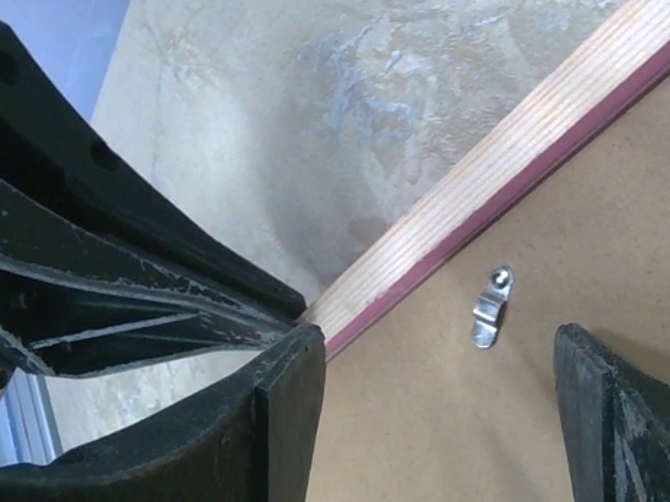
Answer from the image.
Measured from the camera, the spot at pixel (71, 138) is 18 cm away.
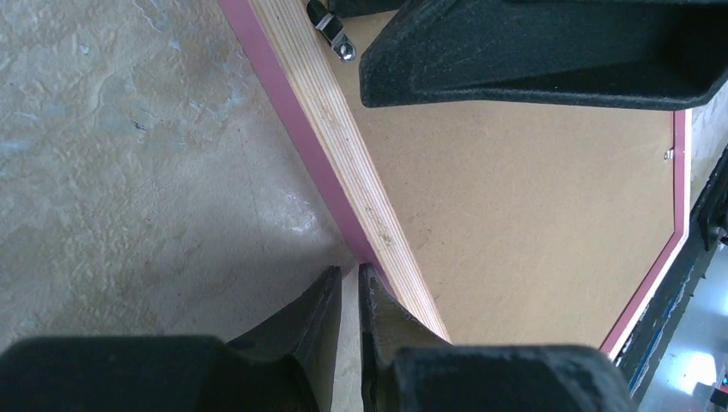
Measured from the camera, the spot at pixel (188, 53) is 11 cm away.
